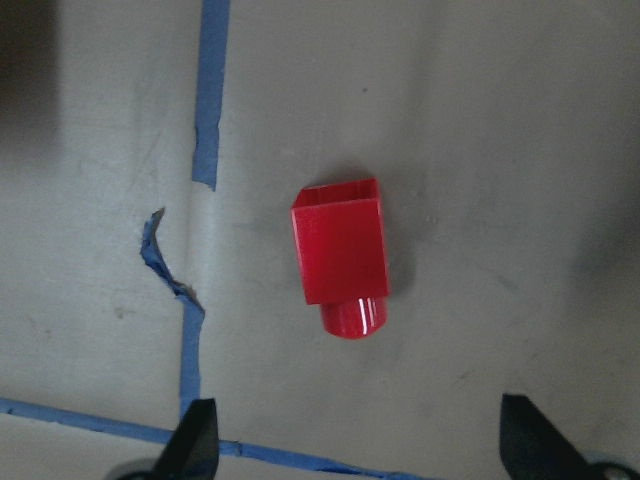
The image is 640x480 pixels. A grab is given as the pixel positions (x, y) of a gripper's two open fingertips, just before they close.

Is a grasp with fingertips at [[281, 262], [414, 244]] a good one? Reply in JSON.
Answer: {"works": true}

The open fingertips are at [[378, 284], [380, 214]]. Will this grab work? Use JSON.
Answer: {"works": false, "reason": "too_narrow"}

